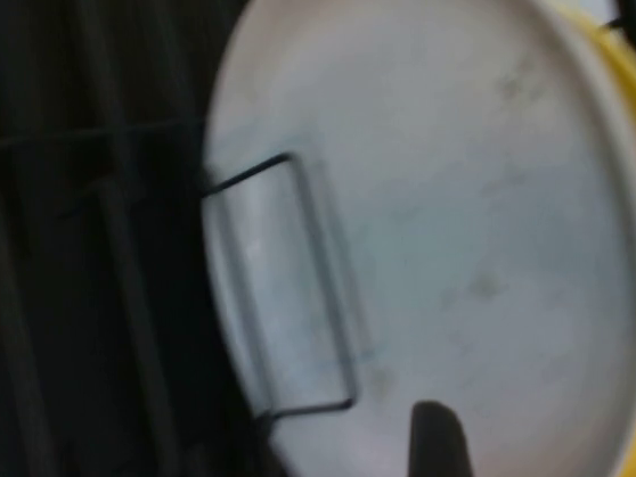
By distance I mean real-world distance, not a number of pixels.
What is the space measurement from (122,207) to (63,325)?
54 millimetres

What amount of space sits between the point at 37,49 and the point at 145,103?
4.7 cm

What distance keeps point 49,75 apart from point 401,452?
0.202 m

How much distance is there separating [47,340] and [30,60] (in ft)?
0.370

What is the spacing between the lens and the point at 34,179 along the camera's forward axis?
0.271 metres

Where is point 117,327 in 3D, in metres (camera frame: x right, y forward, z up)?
(-0.081, 0.276, -0.036)

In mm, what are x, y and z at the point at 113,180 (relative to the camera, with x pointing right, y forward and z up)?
(-85, 287, 24)

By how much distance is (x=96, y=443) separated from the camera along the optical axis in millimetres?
263

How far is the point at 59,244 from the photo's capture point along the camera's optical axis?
0.270 metres

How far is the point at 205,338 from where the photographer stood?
294mm

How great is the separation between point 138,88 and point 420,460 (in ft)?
0.810

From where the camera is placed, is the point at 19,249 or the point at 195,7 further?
the point at 195,7

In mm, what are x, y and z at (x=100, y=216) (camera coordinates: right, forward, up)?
(-89, 281, 9)

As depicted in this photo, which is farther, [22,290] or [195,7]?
[195,7]

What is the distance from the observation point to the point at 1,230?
0.853 ft

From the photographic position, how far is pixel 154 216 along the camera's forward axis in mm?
293

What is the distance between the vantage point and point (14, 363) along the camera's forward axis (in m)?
0.251

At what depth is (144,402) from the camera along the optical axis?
10.83 inches

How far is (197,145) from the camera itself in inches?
12.16

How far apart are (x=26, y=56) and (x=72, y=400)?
0.138m
